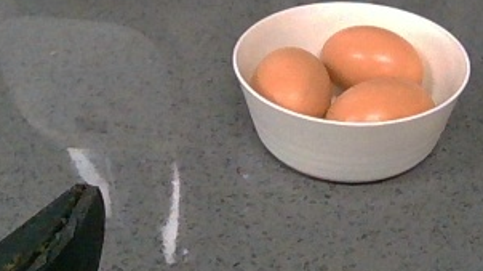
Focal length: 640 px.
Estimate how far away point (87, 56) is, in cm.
41.6
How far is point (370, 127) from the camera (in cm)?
27.6
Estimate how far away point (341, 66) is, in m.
0.34
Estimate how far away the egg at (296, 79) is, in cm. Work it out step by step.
True size ≈ 4.0 cm
Endpoints: (261, 62), (330, 96)
Size in pixels = sqrt((330 - 261)^2 + (96 - 62)^2) = 77 px
Depth = focal length * true size / size in pixels = 640 * 4.0 / 77 = 33.2 cm
